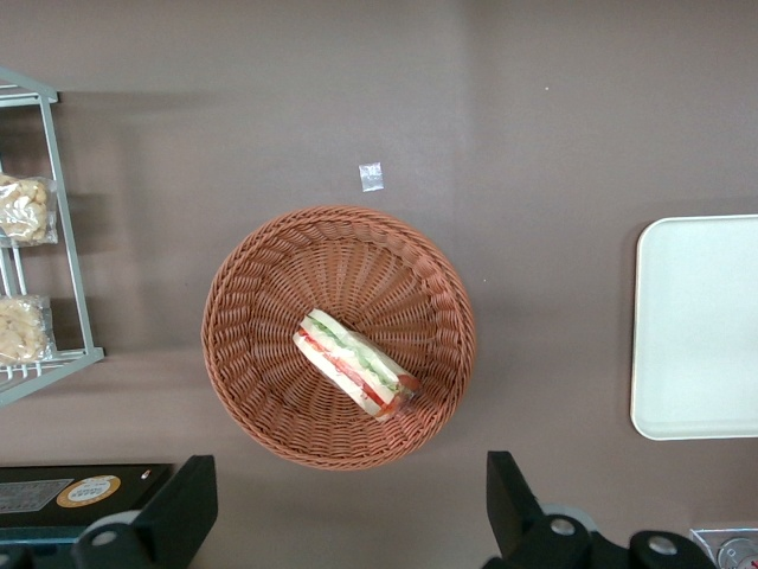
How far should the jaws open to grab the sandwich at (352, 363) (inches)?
2.1in
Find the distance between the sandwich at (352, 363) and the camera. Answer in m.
0.462m
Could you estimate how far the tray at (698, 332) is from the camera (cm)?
53.6cm
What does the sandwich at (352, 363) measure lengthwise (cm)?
13.9cm
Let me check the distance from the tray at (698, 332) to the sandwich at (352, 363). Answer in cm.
40.9cm
